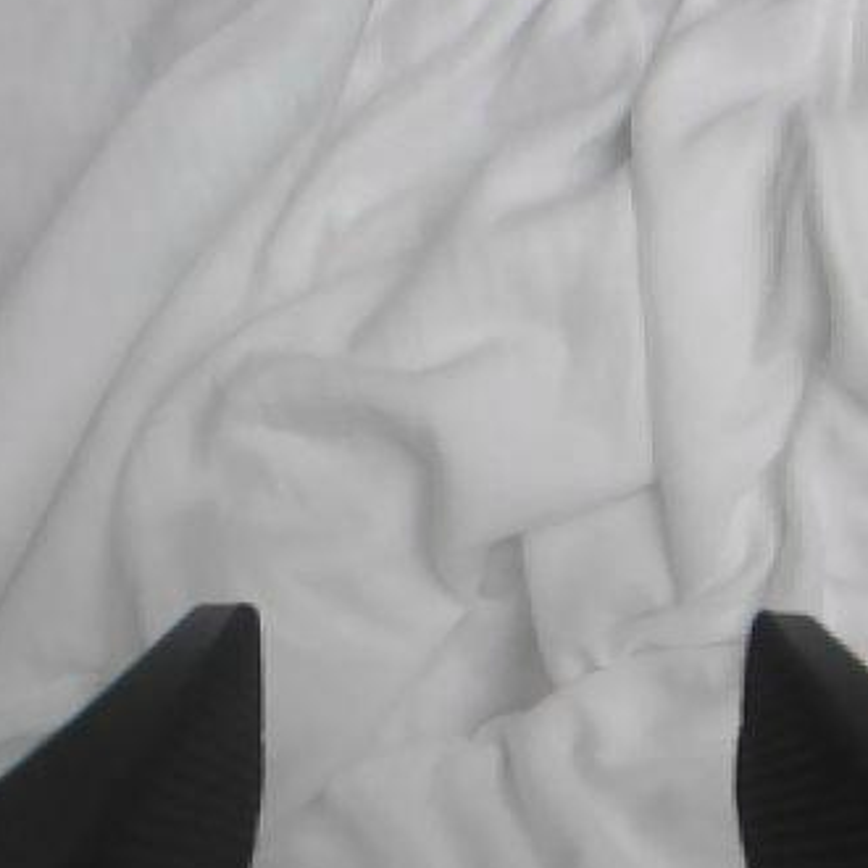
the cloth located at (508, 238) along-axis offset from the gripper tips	0.12 m
